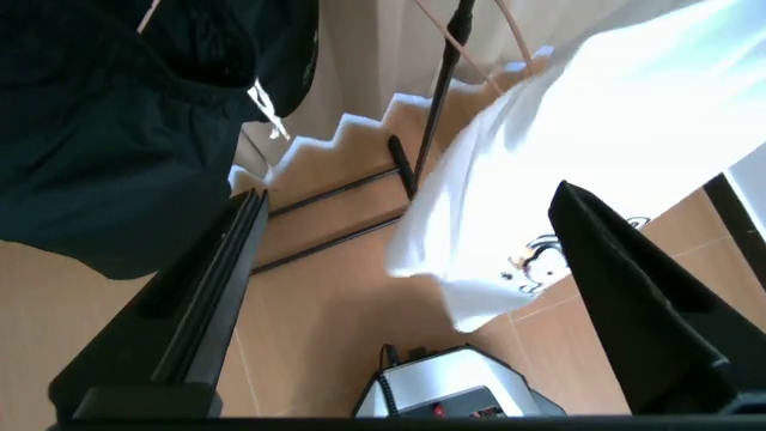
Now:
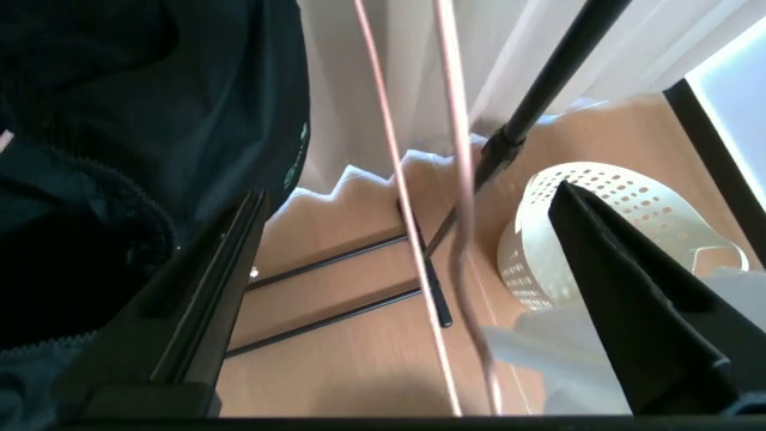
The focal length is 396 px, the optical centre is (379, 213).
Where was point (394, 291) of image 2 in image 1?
[387, 216]
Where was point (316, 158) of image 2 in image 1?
[317, 94]
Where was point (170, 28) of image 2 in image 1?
out of view
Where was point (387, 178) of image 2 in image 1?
[379, 120]
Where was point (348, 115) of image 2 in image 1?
[344, 53]
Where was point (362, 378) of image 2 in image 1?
[363, 290]
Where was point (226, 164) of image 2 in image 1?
[267, 44]
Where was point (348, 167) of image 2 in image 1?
[345, 115]
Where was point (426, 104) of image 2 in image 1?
[409, 44]
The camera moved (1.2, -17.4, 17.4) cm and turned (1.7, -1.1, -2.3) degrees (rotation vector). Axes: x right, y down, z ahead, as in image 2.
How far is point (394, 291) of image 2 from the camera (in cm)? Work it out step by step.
Match in image 1: (387, 216)
Lens distortion: small
Corrected for the turn = (387, 216) rotated by (-1.7, 1.1, 2.3) degrees = (394, 228)
Disparity in y = 228 − 291 = -63 px
Pixels from centre = 228 − 213 = 15 px
Depth = (focal length × move down − pixels from centre × move ahead) / disparity = (396 × (-17.4) − 15 × 17.4) / (-63) = (-6890.4 − 261) / (-63) = -7151.4 / (-63) = 113.5 cm
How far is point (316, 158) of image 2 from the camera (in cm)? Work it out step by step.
Match in image 1: (317, 94)
Lens distortion: small
Corrected for the turn = (317, 94) rotated by (-1.7, 1.1, 2.3) degrees = (330, 105)
Disparity in y = 105 − 158 = -53 px
Pixels from centre = 105 − 213 = -108 px
Depth = (focal length × move down − pixels from centre × move ahead) / disparity = (396 × (-17.4) − (-108) × 17.4) / (-53) = (-6890.4 − (-1879.2)) / (-53) = -5011.2 / (-53) = 94.6 cm
